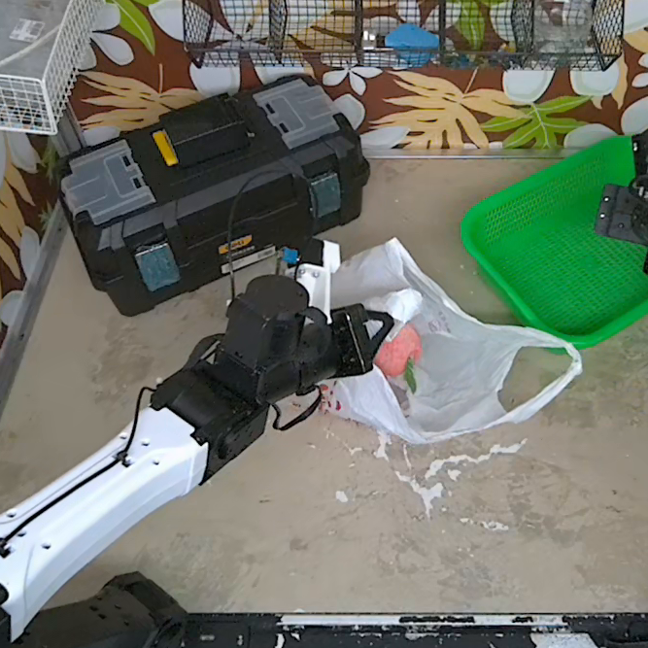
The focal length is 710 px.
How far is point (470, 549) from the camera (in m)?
0.832
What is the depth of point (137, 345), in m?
1.001
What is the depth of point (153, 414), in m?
0.570
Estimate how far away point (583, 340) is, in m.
0.899
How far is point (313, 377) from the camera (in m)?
0.683
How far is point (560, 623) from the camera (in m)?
0.786
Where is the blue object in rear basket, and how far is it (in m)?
(413, 44), 0.961 m
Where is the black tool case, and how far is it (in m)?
(157, 215), 0.920 m
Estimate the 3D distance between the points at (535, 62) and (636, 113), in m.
0.346
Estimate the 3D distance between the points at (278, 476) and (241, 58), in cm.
63.1
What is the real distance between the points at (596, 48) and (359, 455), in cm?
63.3
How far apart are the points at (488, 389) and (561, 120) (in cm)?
54.0
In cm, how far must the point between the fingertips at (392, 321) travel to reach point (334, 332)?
10.3
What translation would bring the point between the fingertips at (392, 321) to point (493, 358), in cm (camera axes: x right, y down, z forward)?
12.7, 6.0, 9.9
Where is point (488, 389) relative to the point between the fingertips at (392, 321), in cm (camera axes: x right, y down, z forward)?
11.8, 9.5, 8.2
